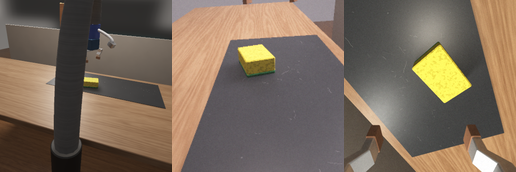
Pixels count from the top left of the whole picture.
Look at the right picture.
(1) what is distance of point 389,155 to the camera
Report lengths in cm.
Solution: 73cm.
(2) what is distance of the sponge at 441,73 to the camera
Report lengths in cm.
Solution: 21cm.
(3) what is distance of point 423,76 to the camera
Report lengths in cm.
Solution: 21cm.
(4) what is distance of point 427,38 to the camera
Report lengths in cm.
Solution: 21cm.
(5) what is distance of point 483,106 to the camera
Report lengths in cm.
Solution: 29cm.
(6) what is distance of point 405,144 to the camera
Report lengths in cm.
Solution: 35cm.
